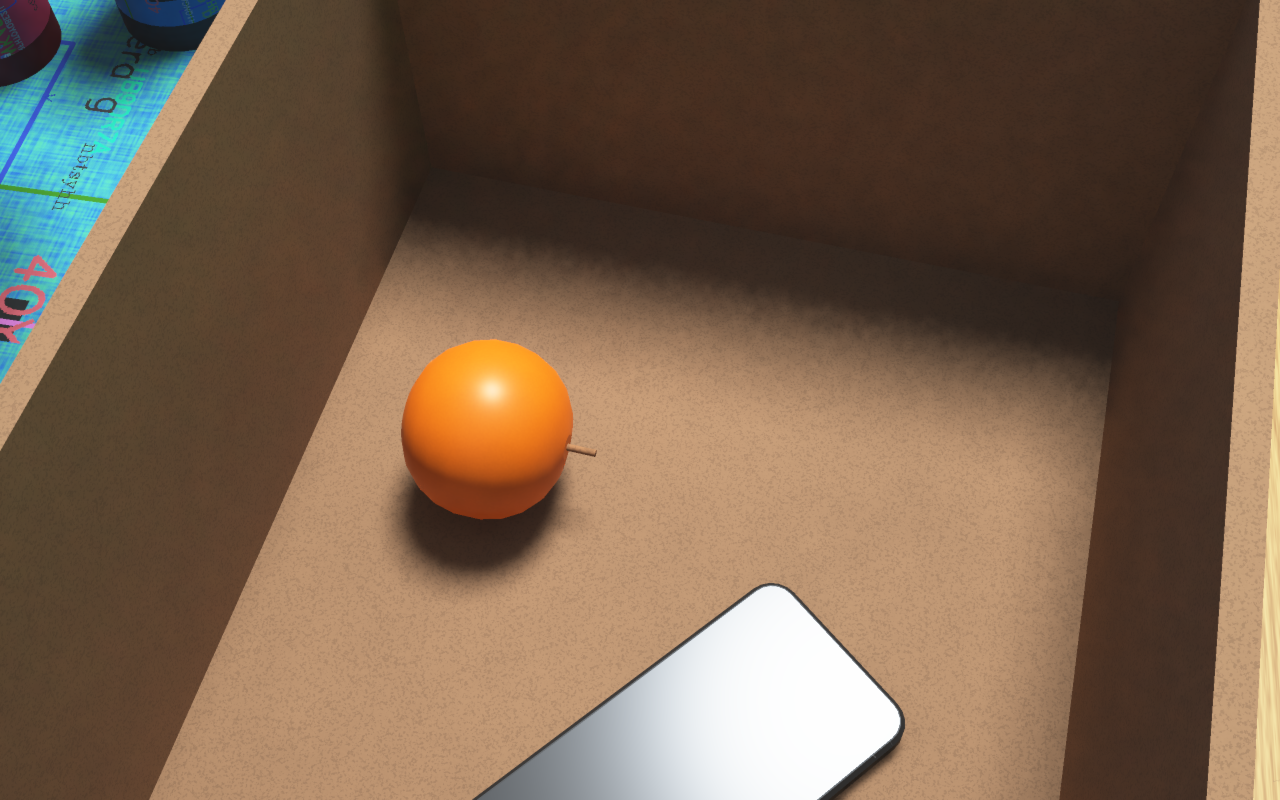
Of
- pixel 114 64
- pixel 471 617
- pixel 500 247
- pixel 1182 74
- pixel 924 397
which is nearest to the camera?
pixel 1182 74

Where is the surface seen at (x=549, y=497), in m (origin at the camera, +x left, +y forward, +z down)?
(0.033, 0.536, 0.035)

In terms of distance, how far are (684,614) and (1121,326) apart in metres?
0.20

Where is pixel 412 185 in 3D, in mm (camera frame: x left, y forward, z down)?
(92, 603, -87)

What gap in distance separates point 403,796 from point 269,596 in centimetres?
8.8

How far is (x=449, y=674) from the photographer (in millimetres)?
501

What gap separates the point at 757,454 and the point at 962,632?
3.81 inches

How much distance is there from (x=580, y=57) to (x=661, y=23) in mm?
39

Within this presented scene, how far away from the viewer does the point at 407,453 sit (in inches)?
19.75

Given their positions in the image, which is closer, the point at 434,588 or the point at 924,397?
the point at 434,588

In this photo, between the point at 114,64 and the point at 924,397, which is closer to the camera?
the point at 924,397

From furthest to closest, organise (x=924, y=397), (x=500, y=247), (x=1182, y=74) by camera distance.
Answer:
(x=500, y=247)
(x=924, y=397)
(x=1182, y=74)

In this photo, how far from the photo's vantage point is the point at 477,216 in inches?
23.89

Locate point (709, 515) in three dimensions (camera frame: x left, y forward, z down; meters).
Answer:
(-0.025, 0.531, 0.041)

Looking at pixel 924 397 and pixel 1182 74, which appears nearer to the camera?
pixel 1182 74

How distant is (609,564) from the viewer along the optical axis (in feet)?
1.71

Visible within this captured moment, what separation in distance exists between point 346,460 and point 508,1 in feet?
0.57

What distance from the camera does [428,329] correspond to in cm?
57.7

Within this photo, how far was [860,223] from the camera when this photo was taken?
58.0 centimetres

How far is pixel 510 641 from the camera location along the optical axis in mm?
507

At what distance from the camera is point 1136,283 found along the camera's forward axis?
544 mm

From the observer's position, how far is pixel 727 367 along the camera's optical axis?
56.5 cm

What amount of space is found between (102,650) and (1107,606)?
301 mm
